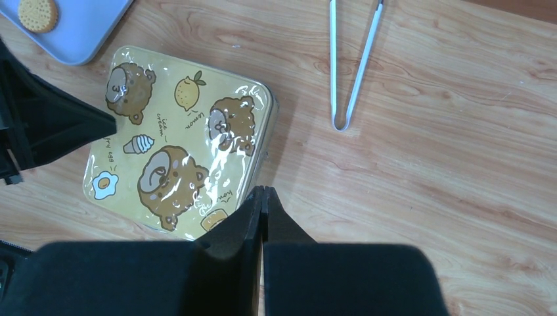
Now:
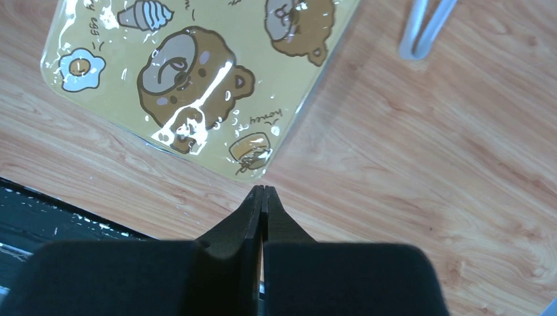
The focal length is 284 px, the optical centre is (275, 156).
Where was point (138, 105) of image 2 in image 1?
[139, 201]
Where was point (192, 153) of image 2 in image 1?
[176, 230]
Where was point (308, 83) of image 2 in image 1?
[246, 169]
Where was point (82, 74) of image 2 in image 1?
[105, 187]
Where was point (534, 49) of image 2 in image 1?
[450, 101]
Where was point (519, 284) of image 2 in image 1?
out of view
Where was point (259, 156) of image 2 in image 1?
hidden
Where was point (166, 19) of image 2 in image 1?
[150, 144]
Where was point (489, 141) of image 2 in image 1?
[440, 182]
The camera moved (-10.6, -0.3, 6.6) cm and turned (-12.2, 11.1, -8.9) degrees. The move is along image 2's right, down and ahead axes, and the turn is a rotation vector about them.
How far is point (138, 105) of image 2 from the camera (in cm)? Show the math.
Match in image 1: (139, 201)
Lens distortion: small
Without the rotation = (139, 201) rotated by (12.2, -11.1, 8.9) degrees = (63, 113)
Disparity in x = 63 − 138 = -75 px
Pixels from centre = 63 − 275 = -212 px
Depth = (focal length × move right − pixels from centre × move ahead) / disparity = (284 × (-10.6) − (-212) × 6.6) / (-75) = (-3010.4 − (-1399.2)) / (-75) = -1611.2 / (-75) = 21.5 cm
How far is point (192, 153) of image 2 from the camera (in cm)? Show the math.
Match in image 1: (176, 230)
Lens distortion: small
Without the rotation = (176, 230) rotated by (12.2, -11.1, 8.9) degrees = (106, 150)
Disparity in x = 106 − 192 = -86 px
Pixels from centre = 106 − 275 = -169 px
Depth = (focal length × move right − pixels from centre × move ahead) / disparity = (284 × (-10.6) − (-169) × 6.6) / (-86) = (-3010.4 − (-1115.4)) / (-86) = -1895 / (-86) = 22.0 cm
